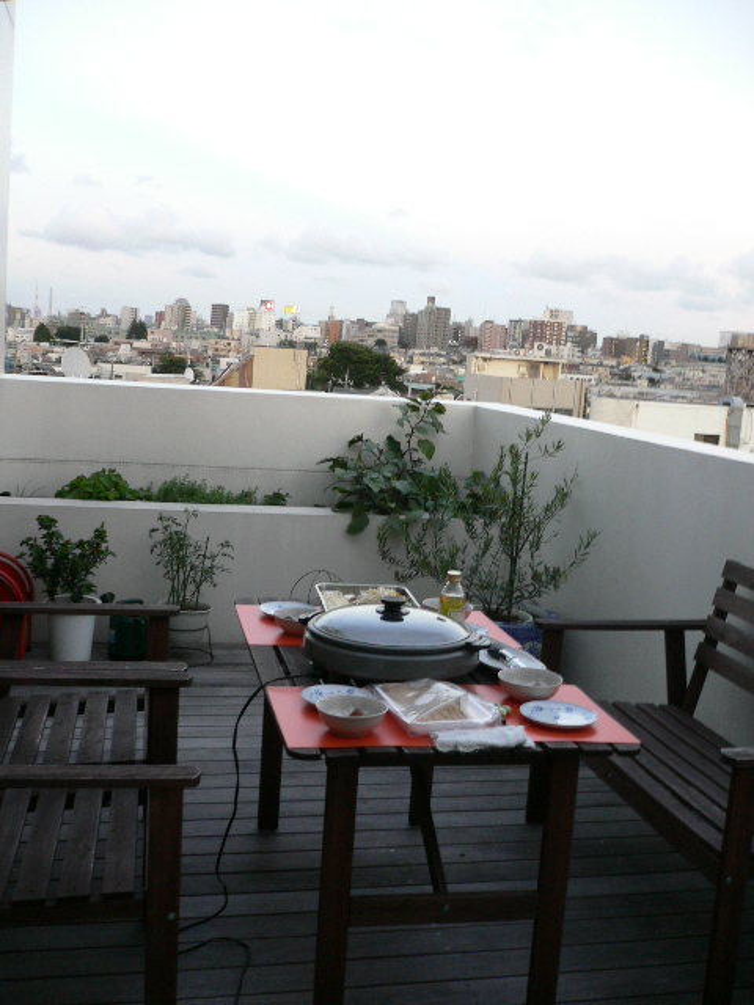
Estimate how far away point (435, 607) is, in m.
3.002
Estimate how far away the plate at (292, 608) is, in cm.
302.5
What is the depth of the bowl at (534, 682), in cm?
242.7
